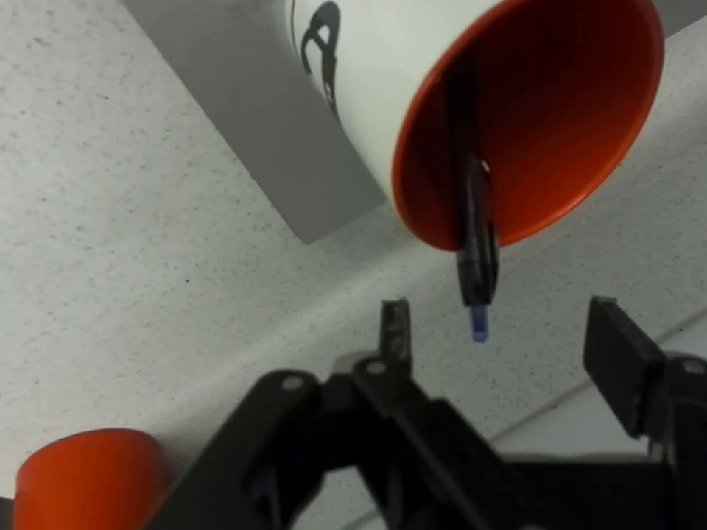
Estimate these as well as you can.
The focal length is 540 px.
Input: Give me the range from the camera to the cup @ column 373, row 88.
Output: 136 mm
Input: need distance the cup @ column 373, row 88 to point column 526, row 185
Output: 66 mm
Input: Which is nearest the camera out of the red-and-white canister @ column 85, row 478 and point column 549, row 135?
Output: Point column 549, row 135
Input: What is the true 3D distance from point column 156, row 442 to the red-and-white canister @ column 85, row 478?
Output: 55 mm
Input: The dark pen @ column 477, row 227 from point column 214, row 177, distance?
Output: 144 mm
